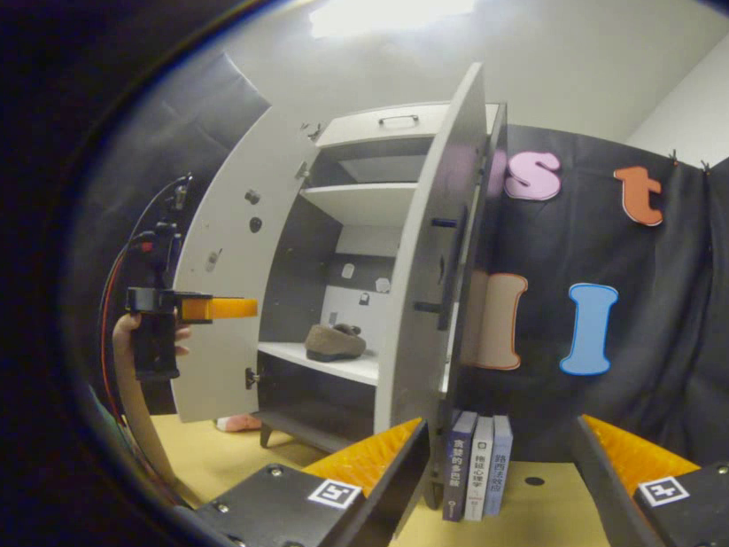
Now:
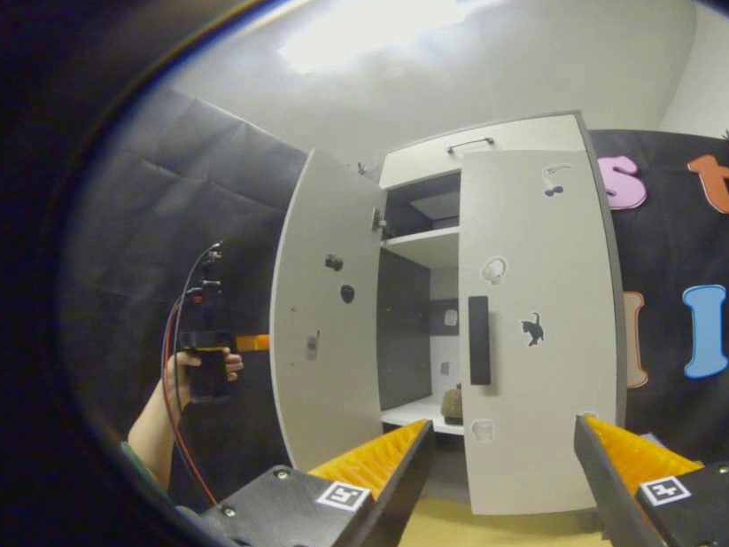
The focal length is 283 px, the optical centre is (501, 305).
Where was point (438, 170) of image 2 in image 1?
[367, 136]
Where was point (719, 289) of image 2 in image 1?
[611, 291]
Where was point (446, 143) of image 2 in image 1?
[383, 115]
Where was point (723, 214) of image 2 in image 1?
[635, 223]
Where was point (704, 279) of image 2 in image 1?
[597, 279]
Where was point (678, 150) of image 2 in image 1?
[611, 158]
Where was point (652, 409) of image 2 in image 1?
[520, 396]
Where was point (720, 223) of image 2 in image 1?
[630, 231]
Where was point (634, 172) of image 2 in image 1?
[555, 169]
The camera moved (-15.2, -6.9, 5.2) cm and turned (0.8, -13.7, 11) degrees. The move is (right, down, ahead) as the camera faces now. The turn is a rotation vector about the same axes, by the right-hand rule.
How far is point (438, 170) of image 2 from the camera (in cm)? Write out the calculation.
In image 1: (367, 136)
Lens distortion: too large to triangulate
Estimated depth ≈ 58.2 cm
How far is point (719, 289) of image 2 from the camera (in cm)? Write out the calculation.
In image 1: (611, 291)
Lens distortion: too large to triangulate
Estimated depth ≈ 68.0 cm
